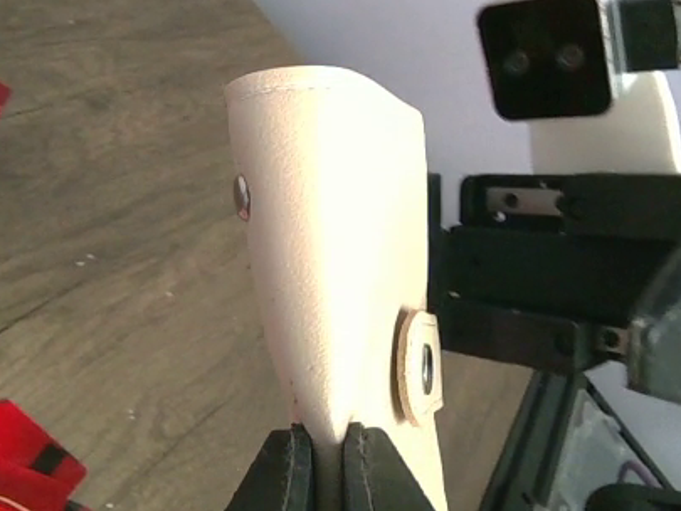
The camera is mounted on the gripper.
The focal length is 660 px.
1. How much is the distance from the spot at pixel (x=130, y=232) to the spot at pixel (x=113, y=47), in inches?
6.2 inches.
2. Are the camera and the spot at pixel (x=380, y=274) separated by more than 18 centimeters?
No.
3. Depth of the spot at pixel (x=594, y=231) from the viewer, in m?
0.210 meters.
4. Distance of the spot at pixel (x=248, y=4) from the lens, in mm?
624 millimeters.
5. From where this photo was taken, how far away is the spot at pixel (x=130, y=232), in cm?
40.9 centimeters.
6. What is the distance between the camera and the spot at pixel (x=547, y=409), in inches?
24.6 inches.
